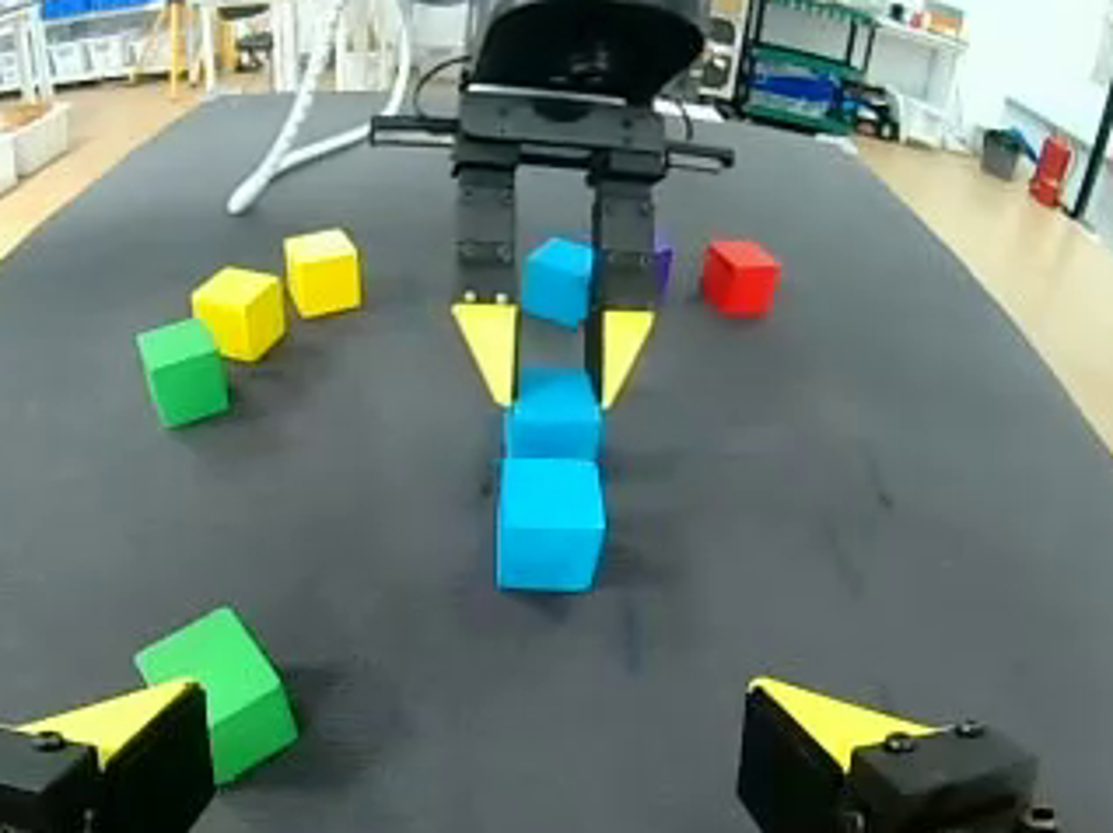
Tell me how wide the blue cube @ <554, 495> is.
About 3.1 cm, judging by the image.
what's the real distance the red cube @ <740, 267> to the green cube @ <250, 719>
Estimated: 31.2 cm.
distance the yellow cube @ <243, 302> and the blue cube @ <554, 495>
Around 16.8 cm, point to point.
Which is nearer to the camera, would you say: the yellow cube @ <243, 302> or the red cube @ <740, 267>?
That's the yellow cube.
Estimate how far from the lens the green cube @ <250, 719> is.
It's roughly 16.4 cm from the lens.
